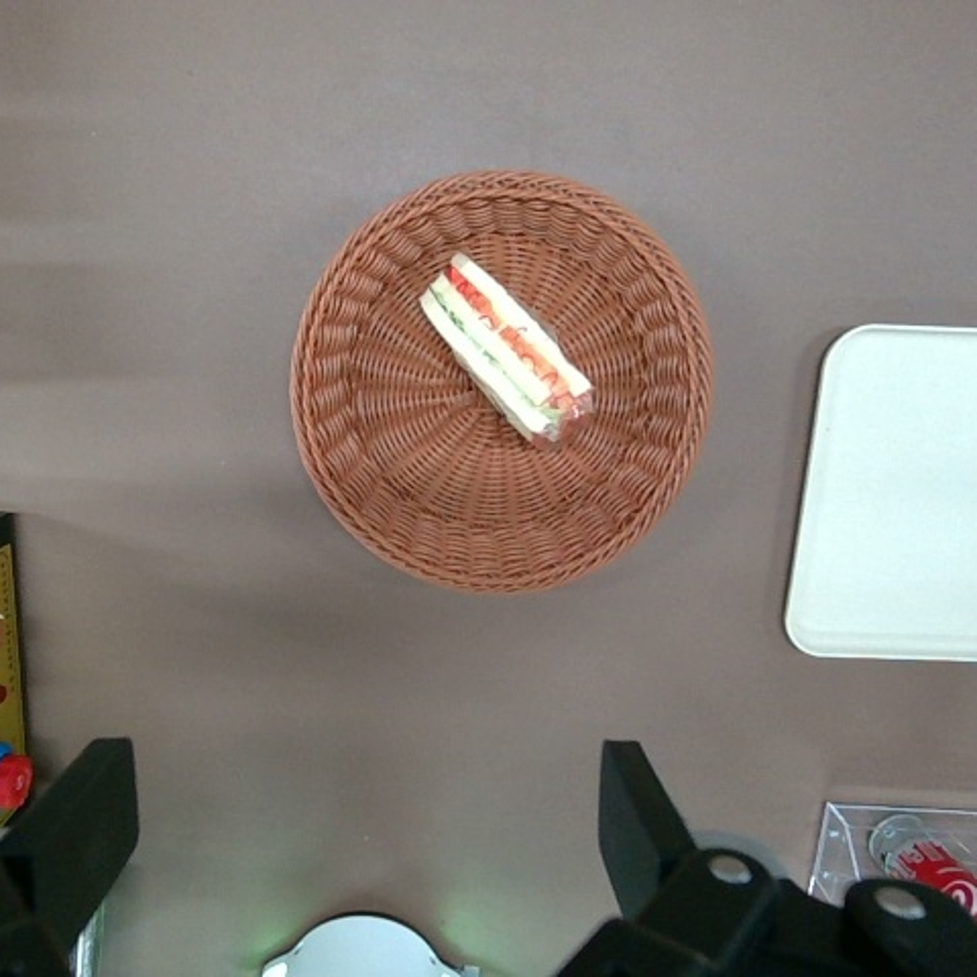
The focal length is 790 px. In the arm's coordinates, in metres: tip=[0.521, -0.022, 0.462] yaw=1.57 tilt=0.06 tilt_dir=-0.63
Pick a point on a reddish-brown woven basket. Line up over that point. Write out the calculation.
Reddish-brown woven basket: pixel (412, 456)
Where the gripper would land: (432, 443)
Offset right in the image ≈ -0.016 m
Offset up in the image ≈ -0.010 m
Image right, in the arm's axes = (cos(yaw), sin(yaw)) = (cos(1.57), sin(1.57)) = (0.001, 1.000)
Image up, in the arm's axes = (-sin(yaw), cos(yaw)) = (-1.000, 0.001)
Move = offset right * image right + offset up * image up = -0.016 * (0.001, 1.000) + (-0.010) * (-1.000, 0.001) = (0.010, -0.016) m
New position = tip + move = (0.521, -0.022) + (0.010, -0.016) = (0.531, -0.038) m
Length of the move = sqrt(0.010^2 + (-0.016)^2) = 0.019 m
Lined up already (within 0.02 m)? 0.019 < 0.02, so yes
